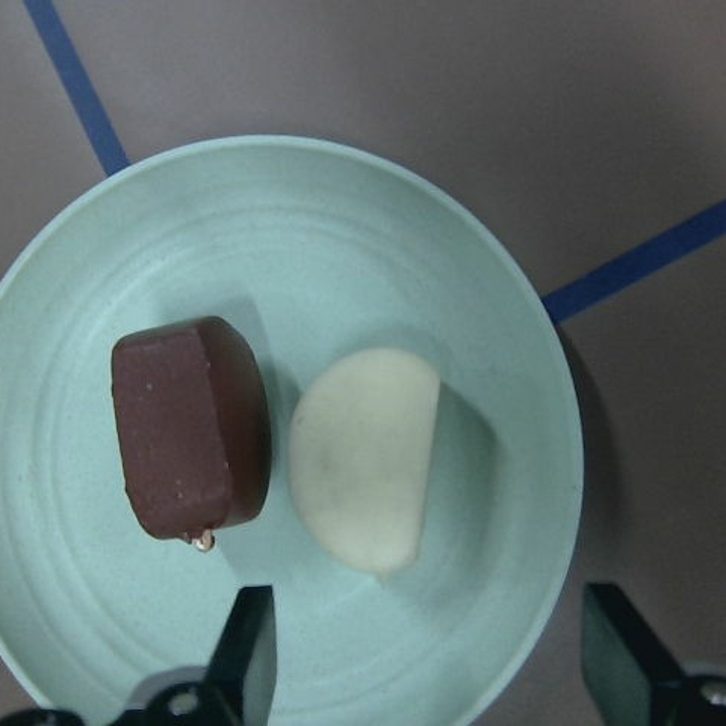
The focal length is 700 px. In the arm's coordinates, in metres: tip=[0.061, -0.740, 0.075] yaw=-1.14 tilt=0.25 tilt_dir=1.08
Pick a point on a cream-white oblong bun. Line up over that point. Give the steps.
Cream-white oblong bun: pixel (362, 427)
Going straight down, the gripper lands at: (441, 566)
Error right in the picture: about -0.019 m
Error up in the picture: about 0.044 m
Picture right, in the arm's axes = (cos(yaw), sin(yaw)) = (cos(-1.14), sin(-1.14)) = (0.418, -0.909)
Picture up, in the arm's axes = (-sin(yaw), cos(yaw)) = (0.909, 0.418)
Move = error right * picture right + error up * picture up = -0.019 * (0.418, -0.909) + 0.044 * (0.909, 0.418) = (0.032, 0.036) m
Target = tip + move = (0.061, -0.740) + (0.032, 0.036) = (0.093, -0.704) m
Distance to move = sqrt(0.032^2 + 0.036^2) = 0.048 m
Lined up before moving (within 0.02 m)? 0.048 >= 0.02, so no
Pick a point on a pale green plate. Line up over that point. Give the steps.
Pale green plate: pixel (318, 245)
Going straight down, the gripper lands at: (441, 566)
Error right in the picture: about -0.039 m
Error up in the picture: about 0.105 m
Picture right, in the arm's axes = (cos(yaw), sin(yaw)) = (cos(-1.14), sin(-1.14)) = (0.418, -0.909)
Picture up, in the arm's axes = (-sin(yaw), cos(yaw)) = (0.909, 0.418)
Move = error right * picture right + error up * picture up = -0.039 * (0.418, -0.909) + 0.105 * (0.909, 0.418) = (0.079, 0.079) m
Target = tip + move = (0.061, -0.740) + (0.079, 0.079) = (0.140, -0.661) m
Distance to move = sqrt(0.079^2 + 0.079^2) = 0.112 m
Lined up before moving (within 0.02 m)? 0.112 >= 0.02, so no
